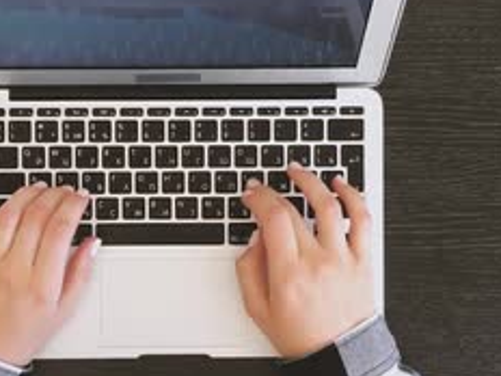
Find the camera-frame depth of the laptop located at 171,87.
79.4 centimeters
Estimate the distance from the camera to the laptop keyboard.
77.7 centimeters
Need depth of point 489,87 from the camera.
79.3 centimeters
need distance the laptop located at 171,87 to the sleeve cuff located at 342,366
22.8 centimeters
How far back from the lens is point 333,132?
78.0 centimeters
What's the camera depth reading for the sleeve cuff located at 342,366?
75.6 centimeters
